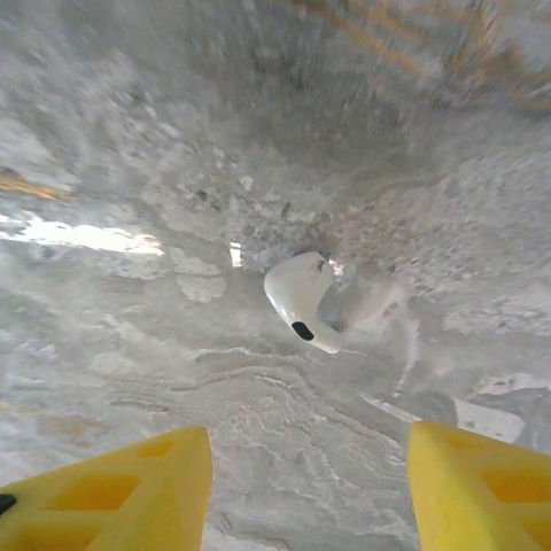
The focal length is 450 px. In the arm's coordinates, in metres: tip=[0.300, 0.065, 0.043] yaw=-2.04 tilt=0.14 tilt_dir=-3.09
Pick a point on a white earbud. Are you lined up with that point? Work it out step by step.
White earbud: at (296, 286)
Going straight down, the gripper lands at: (298, 338)
Offset right in the image ≈ 0.000 m
Offset up in the image ≈ 0.021 m
Image right, in the arm's axes = (cos(yaw), sin(yaw)) = (cos(-2.04), sin(-2.04)) = (-0.452, -0.892)
Image up, in the arm's axes = (-sin(yaw), cos(yaw)) = (0.892, -0.452)
Move = offset right · image right + offset up · image up = 0.000 · (-0.452, -0.892) + 0.021 · (0.892, -0.452) = (0.019, -0.009) m
Goal = tip + move = (0.300, 0.065) + (0.019, -0.009) = (0.319, 0.056) m
Length of the move = √(0.019² + (-0.009)²) = 0.021 m
Lined up (within 0.02 m)? 0.021 ≥ 0.02, so no
